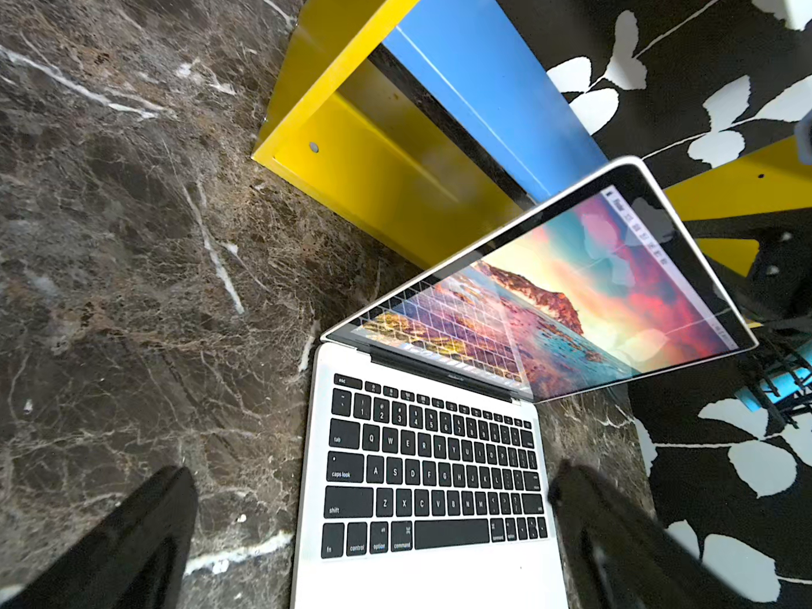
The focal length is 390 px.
Q1. Would moving the gripper 30 cm in its pointing direction leave it still before the laptop lid @ (x=587, y=299)? Return JSON.
A1. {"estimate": false}

Q2. Does the end effector have to travel left to line up with the keyboard @ (x=432, y=466)? Return JSON.
A2. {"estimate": false}

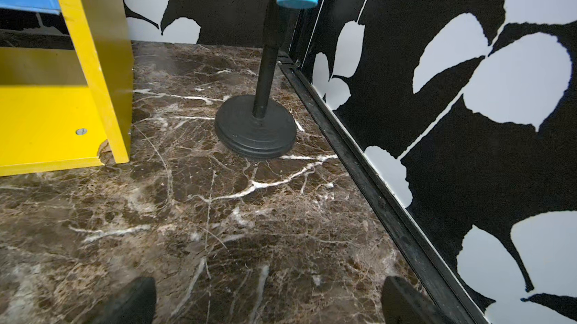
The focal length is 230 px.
Q3. Would moving the gripper 9 cm in its pointing direction leave it still before the black round stand @ (x=255, y=125)? Return JSON.
A3. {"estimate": true}

Q4. Does the end effector have to travel left to line up with the black round stand @ (x=255, y=125)? Return JSON.
A4. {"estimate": true}

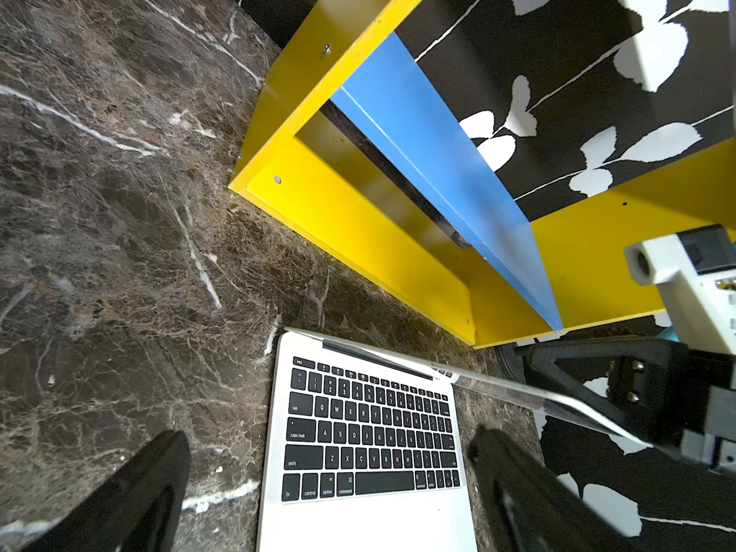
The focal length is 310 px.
Q5. Would moving the gripper 7 cm in its pointing direction leave it still before the keyboard @ (x=370, y=439)? Return JSON.
A5. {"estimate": true}

Q6. Does the end effector have to travel left to line up with the keyboard @ (x=370, y=439)? Return JSON.
A6. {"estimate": false}

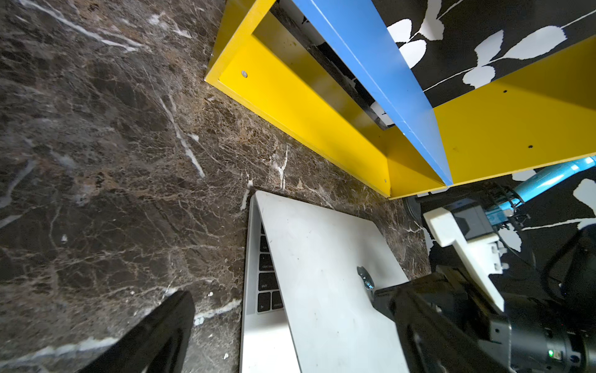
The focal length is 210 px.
Q7. Does the end effector have to travel left to line up with the keyboard @ (x=268, y=296)? Return JSON.
A7. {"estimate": true}

